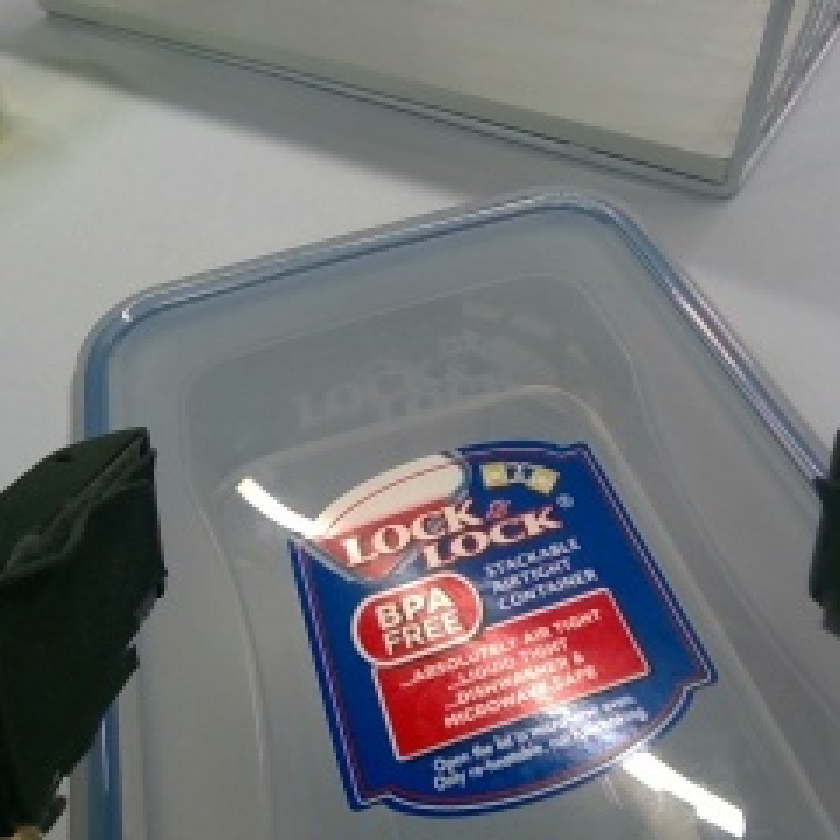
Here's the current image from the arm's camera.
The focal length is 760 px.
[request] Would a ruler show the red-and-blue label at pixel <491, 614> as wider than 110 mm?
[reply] No
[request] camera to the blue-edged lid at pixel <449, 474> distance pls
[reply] 12.1 cm
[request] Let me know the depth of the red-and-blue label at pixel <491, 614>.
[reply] 10.6 cm
